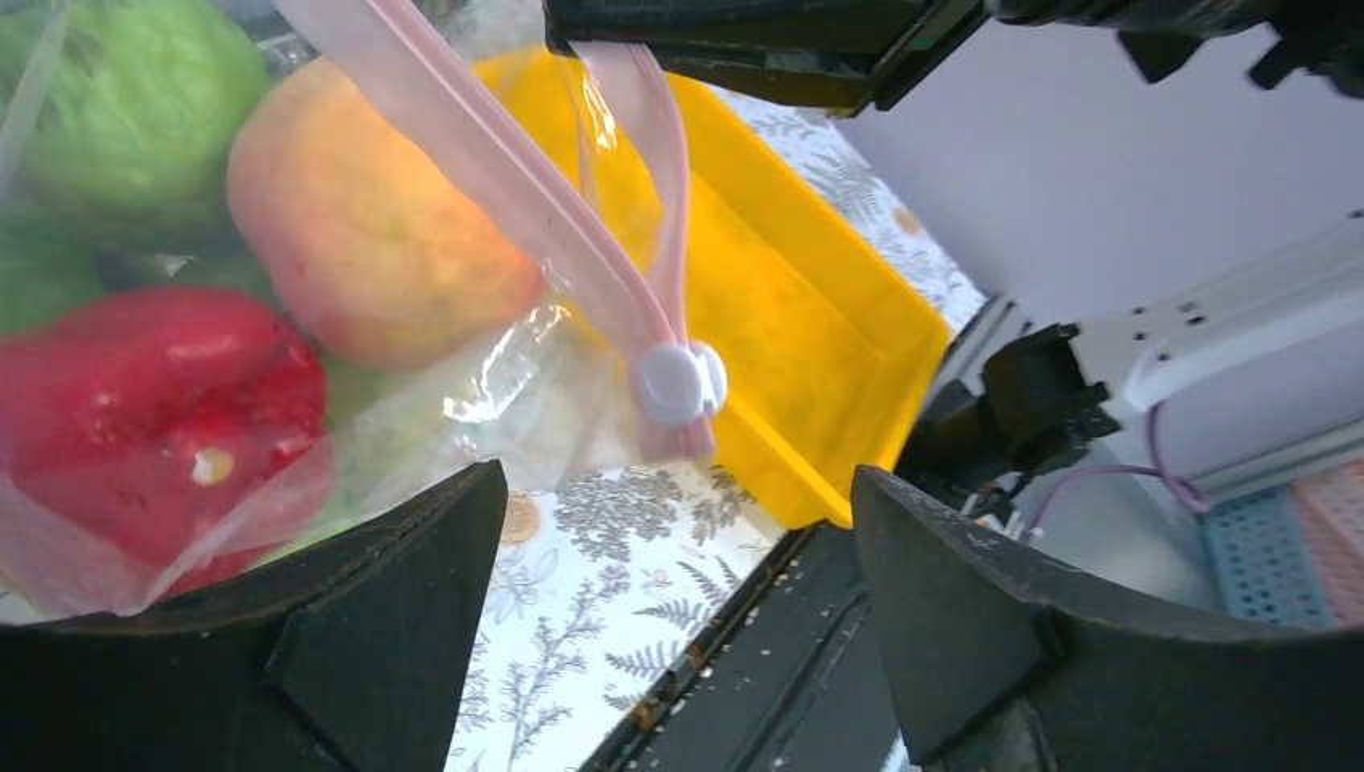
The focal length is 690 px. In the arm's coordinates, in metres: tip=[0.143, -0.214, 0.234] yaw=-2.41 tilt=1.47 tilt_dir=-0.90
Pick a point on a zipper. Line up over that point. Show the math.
Zipper: pixel (382, 41)
Spot straight below the gripper: (439, 674)
Error right in the image ≈ -0.075 m
Error up in the image ≈ 0.034 m
Image right, in the arm's axes = (cos(yaw), sin(yaw)) = (cos(-2.41), sin(-2.41)) = (-0.744, -0.668)
Image up, in the arm's axes = (-sin(yaw), cos(yaw)) = (0.668, -0.744)
Move = error right × image right + error up × image up = -0.075 × (-0.744, -0.668) + 0.034 × (0.668, -0.744) = (0.079, 0.025) m
Target = tip + move = (0.143, -0.214) + (0.079, 0.025) = (0.222, -0.189) m
Distance to move = √(0.079² + 0.025²) = 0.083 m
Lined up before moving (within 0.02 m)? 0.083 ≥ 0.02, so no
